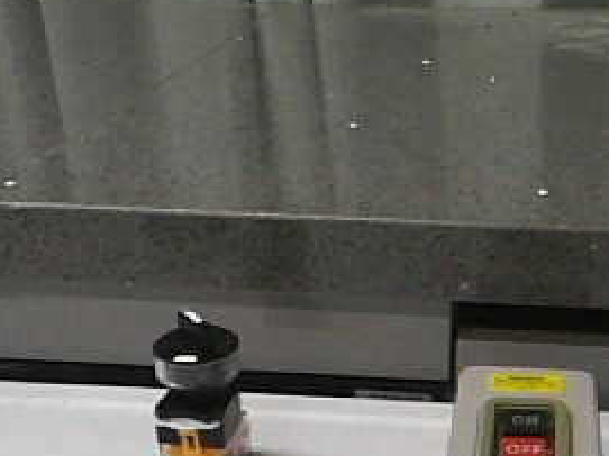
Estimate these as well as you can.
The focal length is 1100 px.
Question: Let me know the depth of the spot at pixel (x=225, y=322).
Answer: 541 millimeters

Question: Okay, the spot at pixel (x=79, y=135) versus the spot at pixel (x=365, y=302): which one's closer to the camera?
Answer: The spot at pixel (x=365, y=302)

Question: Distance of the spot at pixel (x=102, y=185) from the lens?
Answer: 563 millimeters

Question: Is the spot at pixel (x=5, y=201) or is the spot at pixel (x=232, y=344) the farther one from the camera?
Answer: The spot at pixel (x=5, y=201)

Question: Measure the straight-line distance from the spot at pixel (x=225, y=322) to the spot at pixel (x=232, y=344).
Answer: 80 millimeters

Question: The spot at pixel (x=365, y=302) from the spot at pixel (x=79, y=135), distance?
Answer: 220 millimeters

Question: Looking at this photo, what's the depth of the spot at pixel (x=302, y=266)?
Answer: 517 millimeters

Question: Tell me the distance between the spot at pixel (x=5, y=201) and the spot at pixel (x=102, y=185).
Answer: 46 millimeters

